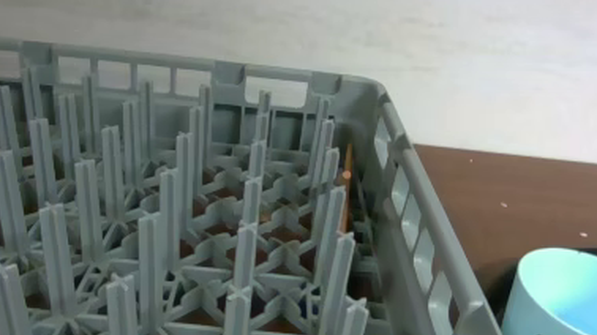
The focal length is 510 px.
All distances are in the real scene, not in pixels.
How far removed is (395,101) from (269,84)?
0.179m

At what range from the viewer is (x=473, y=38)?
589 mm

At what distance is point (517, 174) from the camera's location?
599 mm

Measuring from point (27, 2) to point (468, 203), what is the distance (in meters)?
0.525

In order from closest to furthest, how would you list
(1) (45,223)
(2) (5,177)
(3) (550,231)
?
(1) (45,223)
(2) (5,177)
(3) (550,231)

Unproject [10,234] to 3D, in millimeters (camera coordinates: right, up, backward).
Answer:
(-197, -46, -340)

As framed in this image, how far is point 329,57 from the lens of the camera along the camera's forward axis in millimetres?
598

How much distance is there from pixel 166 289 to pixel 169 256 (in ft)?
0.080

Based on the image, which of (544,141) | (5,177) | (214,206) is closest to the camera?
(5,177)

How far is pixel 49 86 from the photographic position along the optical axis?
1.613ft

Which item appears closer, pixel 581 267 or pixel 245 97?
pixel 581 267

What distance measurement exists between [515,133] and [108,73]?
0.477 metres

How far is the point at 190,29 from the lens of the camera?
0.582 meters

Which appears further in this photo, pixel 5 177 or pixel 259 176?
pixel 259 176

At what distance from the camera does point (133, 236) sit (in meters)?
0.365

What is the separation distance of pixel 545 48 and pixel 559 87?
2.10 inches

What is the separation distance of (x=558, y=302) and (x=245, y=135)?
0.319 metres

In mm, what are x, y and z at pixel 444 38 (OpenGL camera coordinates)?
(163, 144, -588)

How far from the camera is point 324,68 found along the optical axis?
0.603m

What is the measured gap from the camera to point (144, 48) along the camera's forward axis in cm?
59.0

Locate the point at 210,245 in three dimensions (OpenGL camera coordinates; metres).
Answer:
(-0.065, -0.058, -0.372)

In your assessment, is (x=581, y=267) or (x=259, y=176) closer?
(x=581, y=267)

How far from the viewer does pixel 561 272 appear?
0.992 ft
